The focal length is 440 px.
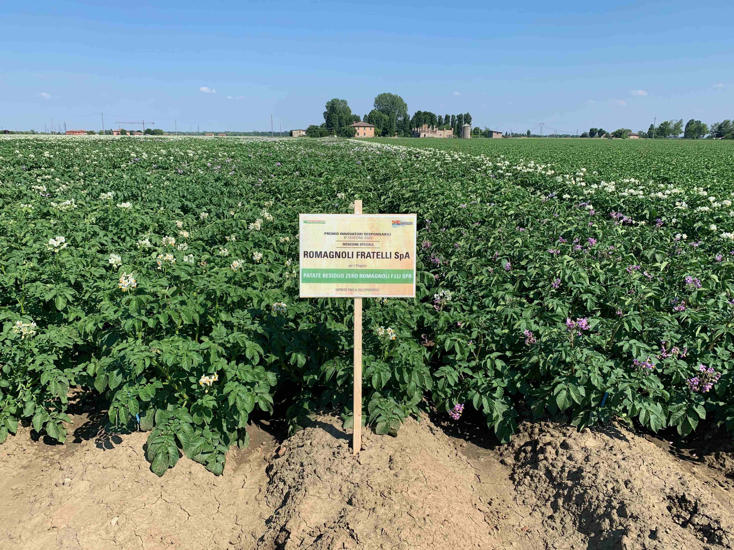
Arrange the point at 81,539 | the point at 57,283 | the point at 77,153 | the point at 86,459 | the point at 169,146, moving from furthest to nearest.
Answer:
the point at 169,146
the point at 77,153
the point at 57,283
the point at 86,459
the point at 81,539

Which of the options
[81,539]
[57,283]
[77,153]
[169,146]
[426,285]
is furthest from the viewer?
[169,146]

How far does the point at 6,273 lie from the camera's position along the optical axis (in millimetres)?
3697

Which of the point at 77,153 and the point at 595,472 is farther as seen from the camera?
the point at 77,153

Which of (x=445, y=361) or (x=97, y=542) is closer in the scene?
(x=97, y=542)

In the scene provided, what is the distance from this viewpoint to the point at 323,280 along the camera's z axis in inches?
110

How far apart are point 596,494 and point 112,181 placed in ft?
34.7

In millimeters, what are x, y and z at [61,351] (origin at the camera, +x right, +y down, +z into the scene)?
(-2330, 585, 3365)

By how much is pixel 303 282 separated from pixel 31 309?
266 cm

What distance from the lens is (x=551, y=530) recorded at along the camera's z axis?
2.65 m

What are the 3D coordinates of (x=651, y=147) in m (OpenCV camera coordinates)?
(27.07, -12.14, 41.97)

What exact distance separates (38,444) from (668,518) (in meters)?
4.24

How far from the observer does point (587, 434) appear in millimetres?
3107

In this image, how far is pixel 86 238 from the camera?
5434 mm

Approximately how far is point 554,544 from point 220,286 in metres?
2.83

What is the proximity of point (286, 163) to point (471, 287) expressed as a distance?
13217mm

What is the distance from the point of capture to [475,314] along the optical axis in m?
3.71

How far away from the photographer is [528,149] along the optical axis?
1341 inches

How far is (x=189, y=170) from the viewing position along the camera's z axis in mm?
13312

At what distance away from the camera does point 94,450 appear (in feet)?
9.95

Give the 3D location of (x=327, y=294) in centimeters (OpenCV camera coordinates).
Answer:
(-25, 13, 279)

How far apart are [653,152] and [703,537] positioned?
3528 centimetres

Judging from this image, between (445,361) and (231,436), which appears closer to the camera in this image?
(231,436)
